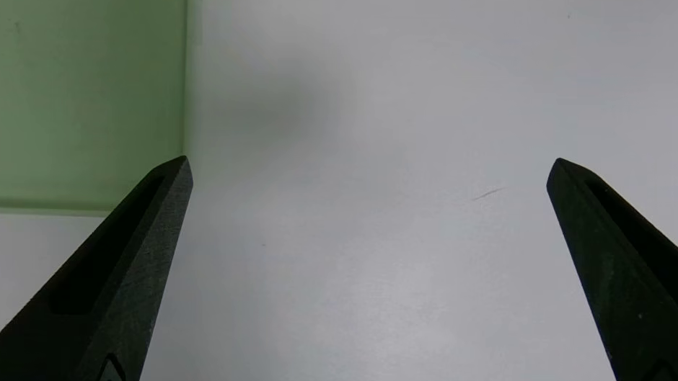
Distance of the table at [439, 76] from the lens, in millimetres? 315 mm
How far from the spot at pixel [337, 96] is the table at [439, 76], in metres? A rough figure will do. 0.07 m
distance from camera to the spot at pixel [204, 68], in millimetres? 298 mm
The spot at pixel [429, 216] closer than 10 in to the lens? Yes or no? no
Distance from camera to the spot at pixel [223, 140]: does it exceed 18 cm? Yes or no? yes
